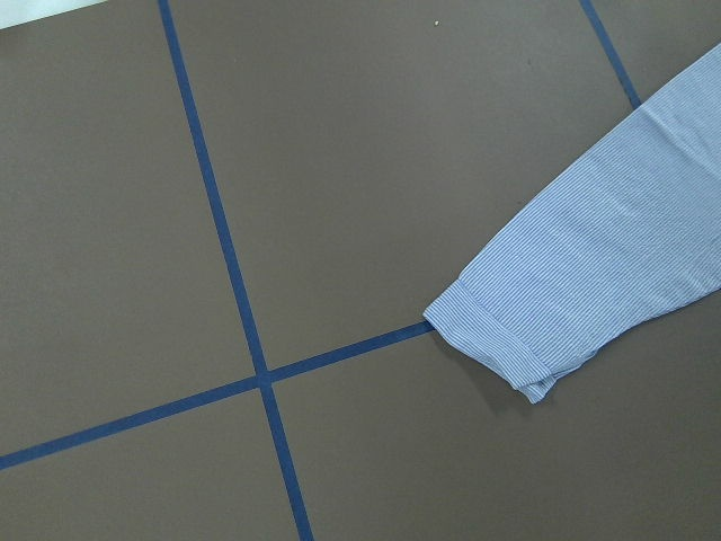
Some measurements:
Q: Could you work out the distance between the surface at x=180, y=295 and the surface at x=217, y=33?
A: About 0.258 metres apart.
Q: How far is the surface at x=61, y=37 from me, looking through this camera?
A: 0.502 metres or so.
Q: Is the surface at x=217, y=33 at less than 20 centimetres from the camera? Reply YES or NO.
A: NO.
